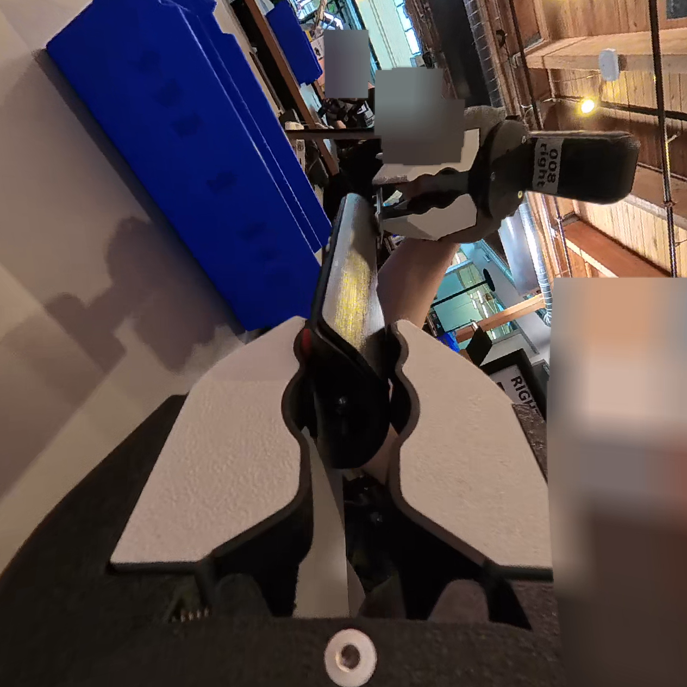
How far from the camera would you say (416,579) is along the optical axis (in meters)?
0.076

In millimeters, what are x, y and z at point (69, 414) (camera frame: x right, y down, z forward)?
(-130, 35, 212)

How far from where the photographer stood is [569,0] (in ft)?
14.936

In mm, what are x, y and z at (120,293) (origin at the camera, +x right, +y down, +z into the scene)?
(-142, -31, 286)

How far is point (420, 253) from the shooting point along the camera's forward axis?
436mm

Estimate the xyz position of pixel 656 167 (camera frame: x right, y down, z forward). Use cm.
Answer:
(305.9, -170.0, 420.8)

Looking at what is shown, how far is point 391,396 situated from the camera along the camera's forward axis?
0.350 feet

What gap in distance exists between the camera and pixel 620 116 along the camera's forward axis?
4.492 meters

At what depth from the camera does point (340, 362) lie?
10.6 centimetres

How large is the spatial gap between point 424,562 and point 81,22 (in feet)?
1.325

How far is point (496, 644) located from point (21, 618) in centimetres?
5.9

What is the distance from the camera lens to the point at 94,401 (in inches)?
9.02

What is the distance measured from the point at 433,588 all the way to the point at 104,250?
0.962 ft

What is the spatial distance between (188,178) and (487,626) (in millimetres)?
378

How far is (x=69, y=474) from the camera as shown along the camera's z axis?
0.651 ft

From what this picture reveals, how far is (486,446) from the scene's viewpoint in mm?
82
